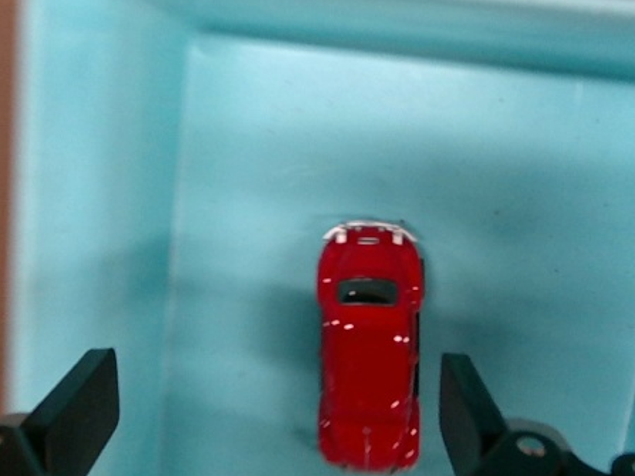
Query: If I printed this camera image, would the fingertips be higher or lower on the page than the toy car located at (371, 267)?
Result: lower
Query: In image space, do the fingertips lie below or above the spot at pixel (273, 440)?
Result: above
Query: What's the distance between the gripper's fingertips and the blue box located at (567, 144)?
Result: 15.4 centimeters
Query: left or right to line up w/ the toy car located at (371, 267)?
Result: right
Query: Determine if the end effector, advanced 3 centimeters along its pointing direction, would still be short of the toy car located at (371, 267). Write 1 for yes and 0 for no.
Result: 1
